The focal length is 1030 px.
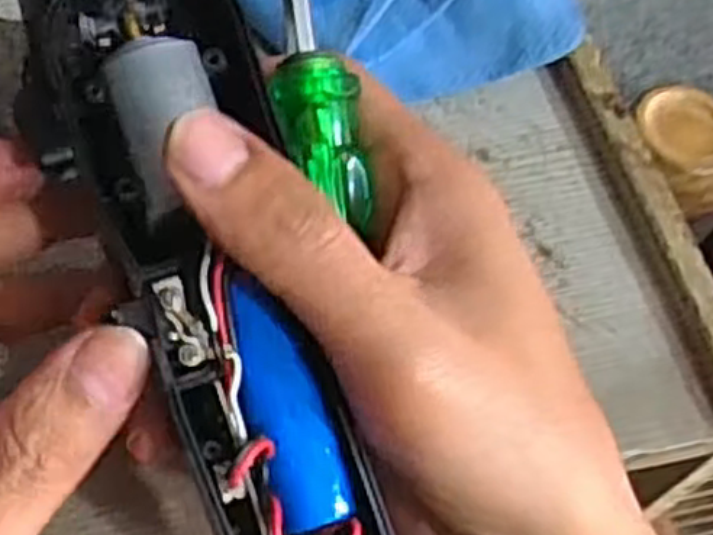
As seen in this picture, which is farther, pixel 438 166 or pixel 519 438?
pixel 438 166

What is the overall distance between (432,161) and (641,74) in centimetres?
52.5

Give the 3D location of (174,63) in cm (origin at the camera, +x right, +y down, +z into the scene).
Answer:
(-4.1, -4.5, 23.1)

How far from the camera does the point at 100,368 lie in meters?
0.216

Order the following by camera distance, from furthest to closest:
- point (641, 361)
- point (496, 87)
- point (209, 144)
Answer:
point (496, 87) → point (641, 361) → point (209, 144)

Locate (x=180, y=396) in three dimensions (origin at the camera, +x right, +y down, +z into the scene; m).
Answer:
(-0.038, 0.028, 0.221)

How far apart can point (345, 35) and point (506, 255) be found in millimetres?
132

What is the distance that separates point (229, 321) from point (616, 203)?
166 millimetres

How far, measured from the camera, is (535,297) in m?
0.239

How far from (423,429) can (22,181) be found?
107 millimetres

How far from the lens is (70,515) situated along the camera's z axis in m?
0.268

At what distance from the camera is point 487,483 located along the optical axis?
0.221 m

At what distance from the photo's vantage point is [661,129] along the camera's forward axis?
698mm

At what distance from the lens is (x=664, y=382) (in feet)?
1.049

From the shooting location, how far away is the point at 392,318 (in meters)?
0.214

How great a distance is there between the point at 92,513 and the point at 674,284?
0.186 metres

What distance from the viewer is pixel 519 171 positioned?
351 mm

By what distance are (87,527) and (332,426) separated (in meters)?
0.085

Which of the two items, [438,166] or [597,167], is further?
[597,167]

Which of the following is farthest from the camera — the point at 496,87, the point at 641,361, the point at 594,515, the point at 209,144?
the point at 496,87

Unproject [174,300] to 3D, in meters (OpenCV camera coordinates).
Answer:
(-0.040, 0.007, 0.225)

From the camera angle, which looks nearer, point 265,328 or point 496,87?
point 265,328

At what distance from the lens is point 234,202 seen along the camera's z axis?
20.9cm
